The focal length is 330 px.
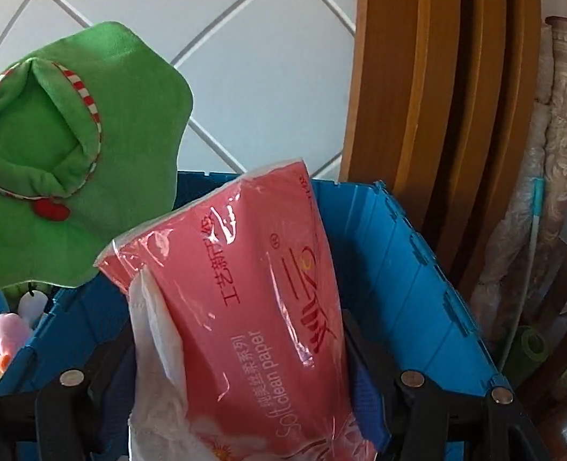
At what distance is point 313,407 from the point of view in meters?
0.09

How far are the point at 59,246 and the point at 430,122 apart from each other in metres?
0.69

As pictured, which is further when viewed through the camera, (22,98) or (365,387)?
(22,98)

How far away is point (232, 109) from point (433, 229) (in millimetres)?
573

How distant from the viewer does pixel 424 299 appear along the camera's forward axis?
36.5cm

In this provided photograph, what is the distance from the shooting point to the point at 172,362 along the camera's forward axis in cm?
8.7

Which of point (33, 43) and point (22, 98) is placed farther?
point (33, 43)

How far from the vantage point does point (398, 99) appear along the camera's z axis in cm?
63.8

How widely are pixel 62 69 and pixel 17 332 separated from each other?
1.626 ft

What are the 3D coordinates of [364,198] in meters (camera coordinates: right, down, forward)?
(0.151, -0.059, 0.602)

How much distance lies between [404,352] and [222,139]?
0.60 meters

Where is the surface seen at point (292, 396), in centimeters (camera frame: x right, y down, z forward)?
(0.4, 4.8, 8.8)

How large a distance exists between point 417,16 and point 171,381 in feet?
2.45

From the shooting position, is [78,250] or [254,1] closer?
[78,250]

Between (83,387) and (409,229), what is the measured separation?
17.35 inches

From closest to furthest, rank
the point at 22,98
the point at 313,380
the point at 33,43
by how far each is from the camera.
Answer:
the point at 313,380
the point at 22,98
the point at 33,43

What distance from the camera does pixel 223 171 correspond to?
2.575 feet

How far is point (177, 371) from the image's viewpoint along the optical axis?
0.09m

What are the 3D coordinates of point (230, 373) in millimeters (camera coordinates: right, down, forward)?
(-14, 41, 88)

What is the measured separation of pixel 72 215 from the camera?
188 millimetres

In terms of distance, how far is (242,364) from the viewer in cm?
8.8

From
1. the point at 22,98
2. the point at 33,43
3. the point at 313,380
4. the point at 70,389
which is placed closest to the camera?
the point at 70,389

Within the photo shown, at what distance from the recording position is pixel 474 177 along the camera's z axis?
71.0cm
